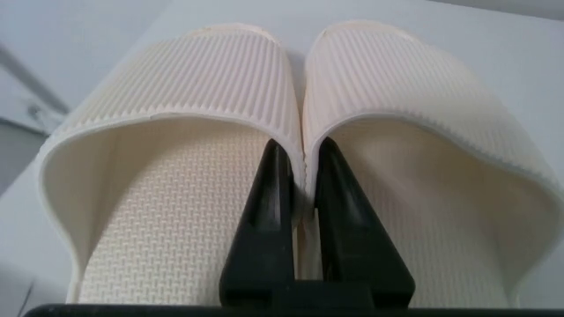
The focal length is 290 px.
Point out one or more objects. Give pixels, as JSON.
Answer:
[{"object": "ribbed straps", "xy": [211, 97]}]

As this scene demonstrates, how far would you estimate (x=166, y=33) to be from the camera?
271 millimetres
